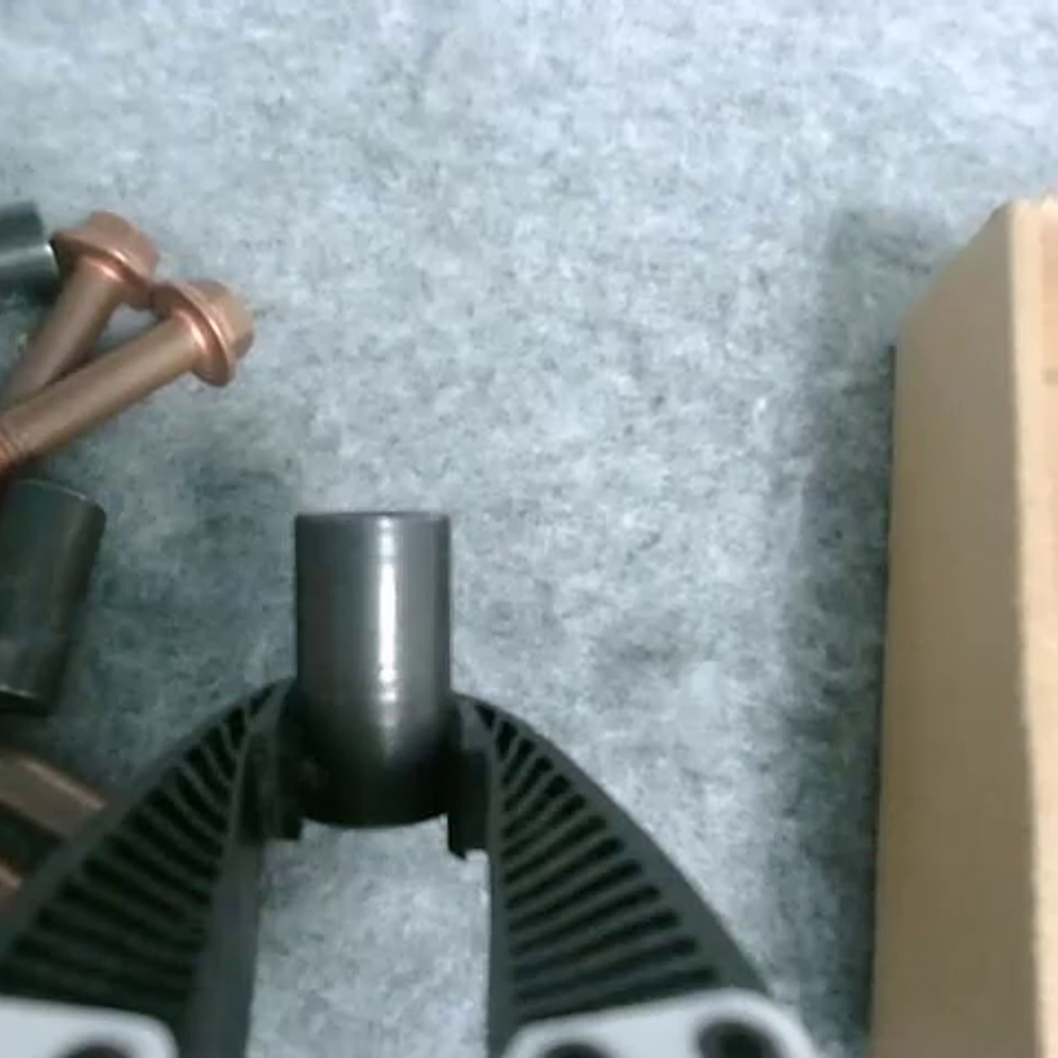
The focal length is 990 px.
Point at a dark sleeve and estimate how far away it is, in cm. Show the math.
Position in the image: (371, 640)
Edges: (372, 511), (376, 824)
Span in pixels = √((376 − 372)² + (824 − 511)²) = 313 px
True span ≈ 3.6 cm
Depth = focal length × true span / span in pixels = 990 × 3.6 / 313 = 11.4 cm
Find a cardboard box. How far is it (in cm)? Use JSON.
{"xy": [988, 664], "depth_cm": 14.8}
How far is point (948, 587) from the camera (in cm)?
16.4
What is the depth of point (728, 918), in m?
0.157
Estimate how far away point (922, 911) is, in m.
0.147
